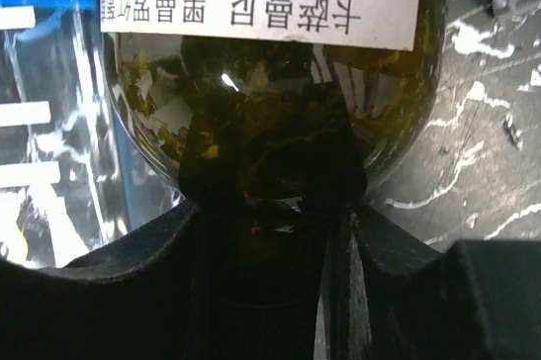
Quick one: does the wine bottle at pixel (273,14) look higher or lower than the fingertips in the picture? The wine bottle at pixel (273,14) is higher in the picture.
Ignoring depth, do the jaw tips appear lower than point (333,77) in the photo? Yes.
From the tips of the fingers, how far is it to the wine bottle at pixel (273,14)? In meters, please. I estimate 0.086 m.
